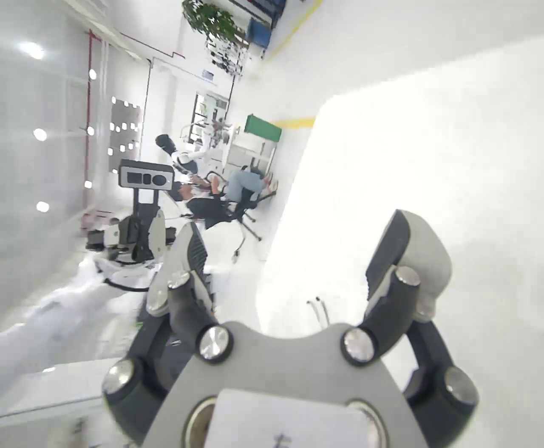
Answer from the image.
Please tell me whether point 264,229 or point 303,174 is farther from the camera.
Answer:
Farther: point 264,229
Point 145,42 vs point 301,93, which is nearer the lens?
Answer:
Point 301,93 is nearer the lens.
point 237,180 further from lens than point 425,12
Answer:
yes
